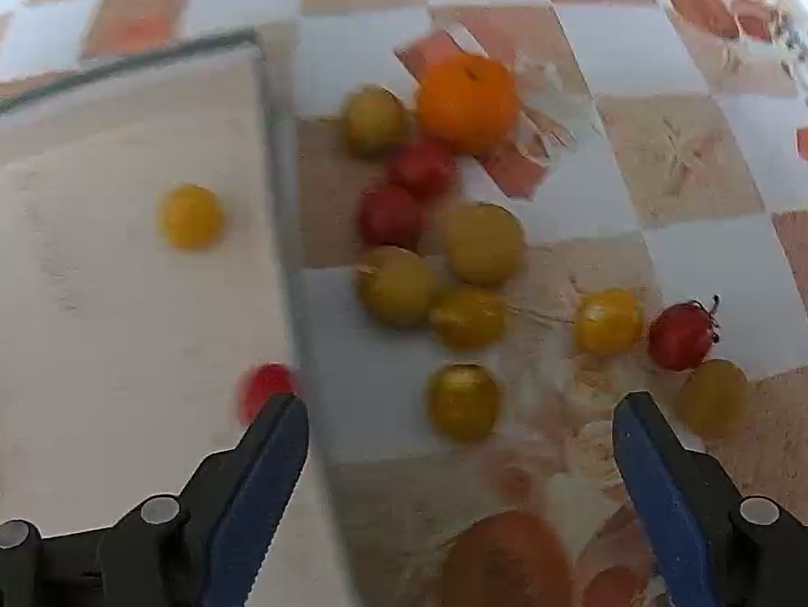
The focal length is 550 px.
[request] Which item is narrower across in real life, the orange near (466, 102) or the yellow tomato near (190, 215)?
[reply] The yellow tomato.
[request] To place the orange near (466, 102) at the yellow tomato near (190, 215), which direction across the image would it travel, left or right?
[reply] Left.
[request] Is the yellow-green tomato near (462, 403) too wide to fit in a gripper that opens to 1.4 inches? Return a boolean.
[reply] False
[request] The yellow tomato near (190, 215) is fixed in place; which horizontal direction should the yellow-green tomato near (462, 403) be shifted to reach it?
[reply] Left.
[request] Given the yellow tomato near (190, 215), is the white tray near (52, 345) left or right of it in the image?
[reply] Left.
